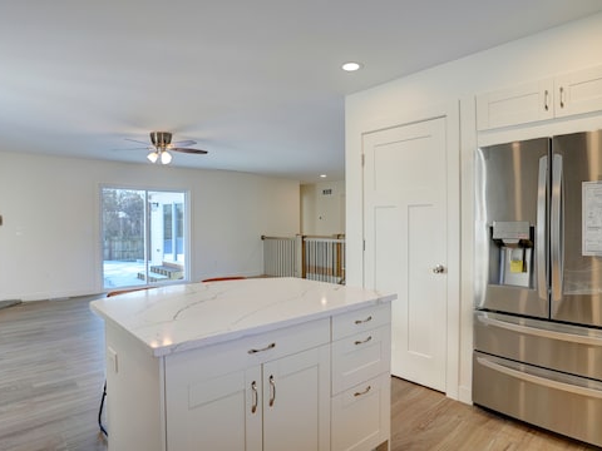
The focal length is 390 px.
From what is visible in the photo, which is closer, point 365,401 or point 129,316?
point 129,316

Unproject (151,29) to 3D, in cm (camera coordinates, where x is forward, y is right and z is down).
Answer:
(226, -89, -117)

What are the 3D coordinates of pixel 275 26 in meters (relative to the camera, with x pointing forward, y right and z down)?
(2.28, -0.16, -1.18)

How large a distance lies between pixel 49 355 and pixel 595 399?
4.34 metres

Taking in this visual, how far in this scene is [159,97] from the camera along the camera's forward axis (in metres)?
3.44

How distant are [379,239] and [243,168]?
5.22 meters

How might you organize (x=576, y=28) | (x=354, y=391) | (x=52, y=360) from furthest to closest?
(x=52, y=360)
(x=576, y=28)
(x=354, y=391)

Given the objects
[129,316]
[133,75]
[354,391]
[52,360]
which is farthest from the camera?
[52,360]

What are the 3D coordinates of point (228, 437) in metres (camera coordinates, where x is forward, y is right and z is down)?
(1.45, -0.27, 0.80)

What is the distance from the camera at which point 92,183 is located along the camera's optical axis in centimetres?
668

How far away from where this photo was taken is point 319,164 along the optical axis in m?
7.52

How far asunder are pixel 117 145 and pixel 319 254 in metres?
4.05

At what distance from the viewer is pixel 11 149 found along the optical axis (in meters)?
5.72

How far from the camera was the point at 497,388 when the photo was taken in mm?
2559

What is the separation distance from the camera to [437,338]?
294 centimetres

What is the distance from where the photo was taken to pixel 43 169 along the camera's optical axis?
6202 mm

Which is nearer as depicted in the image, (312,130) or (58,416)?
(58,416)

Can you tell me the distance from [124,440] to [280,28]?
89.9 inches

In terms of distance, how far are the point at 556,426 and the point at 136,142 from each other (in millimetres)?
5261

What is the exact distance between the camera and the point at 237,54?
264 centimetres

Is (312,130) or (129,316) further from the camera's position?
(312,130)

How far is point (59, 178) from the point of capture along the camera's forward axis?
636cm

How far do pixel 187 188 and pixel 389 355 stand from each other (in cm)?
653
